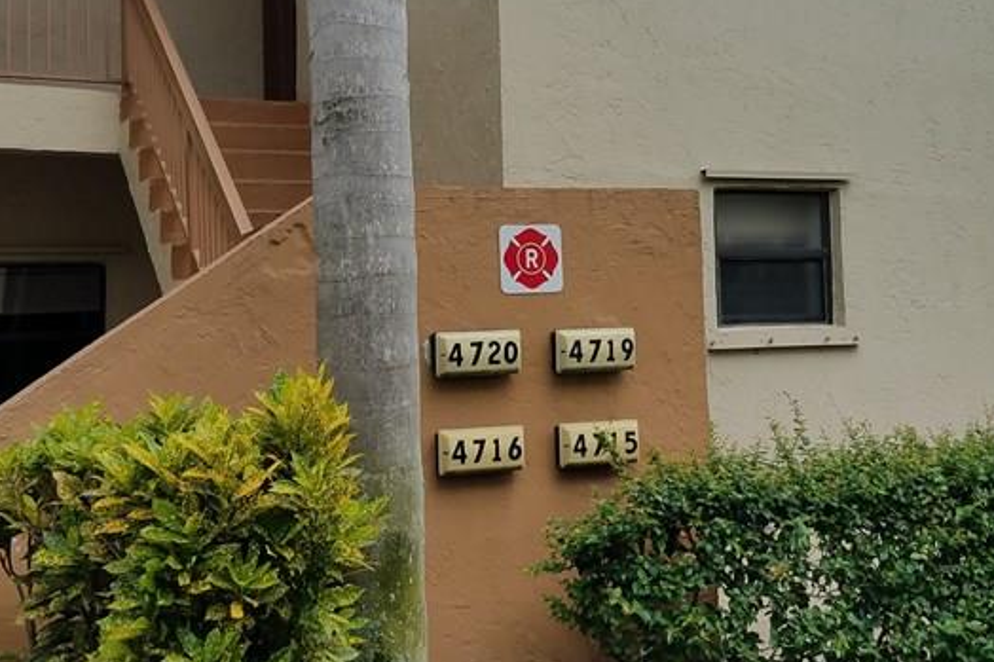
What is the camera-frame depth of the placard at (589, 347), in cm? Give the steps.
Opposite edges: (552, 351), (636, 349)
Real size parallel to the image plane ~ 28.7 cm
Size in pixels = sqrt((636 - 552)**2 + (351 - 349)**2) = 84 px
Focal length ~ 1460 px
Depth = focal length * real size / size in pixels = 1460 * 28.7 / 84 = 498.8 cm
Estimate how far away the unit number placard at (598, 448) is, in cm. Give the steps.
Opposite edges: (555, 447), (641, 442)
Real size parallel to the image plane ~ 28.8 cm
Size in pixels = sqrt((641 - 555)**2 + (447 - 442)**2) = 86 px
Depth = focal length * real size / size in pixels = 1460 * 28.8 / 86 = 488.9 cm
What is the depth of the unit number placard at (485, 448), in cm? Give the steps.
Opposite edges: (435, 452), (525, 447)
Real size parallel to the image plane ~ 29.1 cm
Size in pixels = sqrt((525 - 435)**2 + (452 - 447)**2) = 90 px
Depth = focal length * real size / size in pixels = 1460 * 29.1 / 90 = 472.1 cm
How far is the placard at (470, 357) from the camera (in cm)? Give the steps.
Opposite edges: (429, 356), (522, 352)
Real size parallel to the image plane ~ 30.3 cm
Size in pixels = sqrt((522 - 429)**2 + (356 - 352)**2) = 93 px
Depth = focal length * real size / size in pixels = 1460 * 30.3 / 93 = 475.7 cm
